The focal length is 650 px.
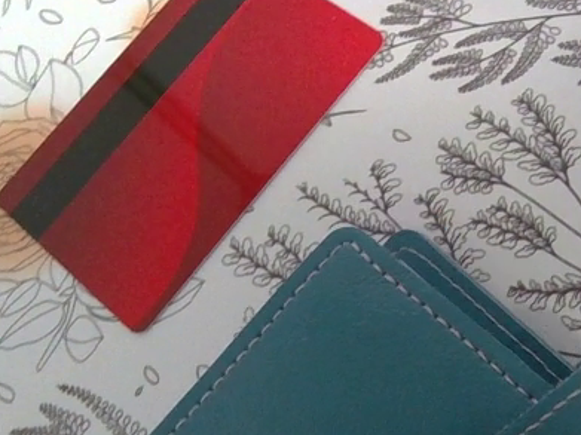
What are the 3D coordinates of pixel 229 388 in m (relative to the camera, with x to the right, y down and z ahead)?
(-0.010, 0.029, 0.112)

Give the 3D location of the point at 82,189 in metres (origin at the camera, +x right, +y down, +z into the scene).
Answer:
(-0.047, -0.006, 0.162)

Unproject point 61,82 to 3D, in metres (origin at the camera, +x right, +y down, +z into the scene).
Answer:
(-0.055, -0.033, 0.174)

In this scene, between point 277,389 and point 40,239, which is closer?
point 277,389

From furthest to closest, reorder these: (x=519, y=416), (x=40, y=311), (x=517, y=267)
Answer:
(x=40, y=311), (x=517, y=267), (x=519, y=416)

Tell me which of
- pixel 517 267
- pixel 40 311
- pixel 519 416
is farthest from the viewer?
pixel 40 311

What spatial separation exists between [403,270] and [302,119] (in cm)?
5.2

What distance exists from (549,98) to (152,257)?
92mm

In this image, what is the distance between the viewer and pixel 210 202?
149mm

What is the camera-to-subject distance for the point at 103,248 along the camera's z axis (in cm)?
15.4

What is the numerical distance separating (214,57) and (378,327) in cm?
8.4

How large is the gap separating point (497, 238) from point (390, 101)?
0.129ft

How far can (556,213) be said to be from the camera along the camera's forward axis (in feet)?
0.398

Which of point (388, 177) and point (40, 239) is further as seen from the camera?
point (40, 239)

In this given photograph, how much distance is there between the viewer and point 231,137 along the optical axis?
152 millimetres

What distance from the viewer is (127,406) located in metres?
0.141

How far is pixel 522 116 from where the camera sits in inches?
5.12

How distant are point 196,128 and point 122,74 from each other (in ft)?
0.087

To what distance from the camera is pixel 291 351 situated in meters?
0.110

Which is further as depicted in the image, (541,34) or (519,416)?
(541,34)

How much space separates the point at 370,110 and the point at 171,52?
0.053m

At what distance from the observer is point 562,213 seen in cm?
12.1

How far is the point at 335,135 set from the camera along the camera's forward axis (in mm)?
144
